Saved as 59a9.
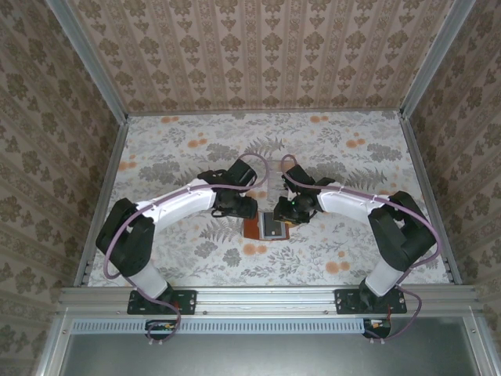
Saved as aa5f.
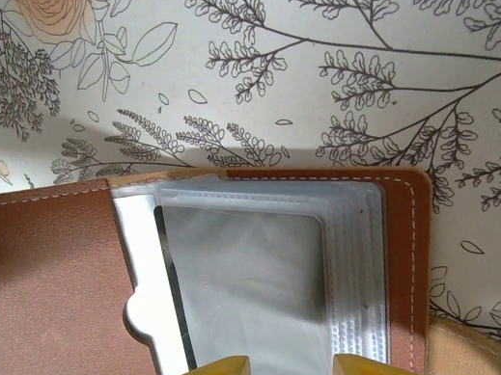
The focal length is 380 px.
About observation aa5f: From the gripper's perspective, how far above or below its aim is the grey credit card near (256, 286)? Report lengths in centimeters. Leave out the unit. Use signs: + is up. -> 1.0
